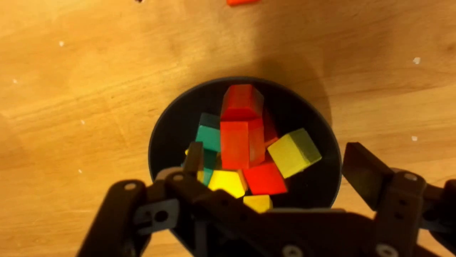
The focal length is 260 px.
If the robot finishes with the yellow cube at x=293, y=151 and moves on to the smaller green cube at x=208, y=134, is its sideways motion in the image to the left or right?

Left

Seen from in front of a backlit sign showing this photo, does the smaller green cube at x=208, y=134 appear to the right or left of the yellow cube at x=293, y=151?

Left

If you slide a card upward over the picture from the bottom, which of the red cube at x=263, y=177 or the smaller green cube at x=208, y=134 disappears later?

The smaller green cube

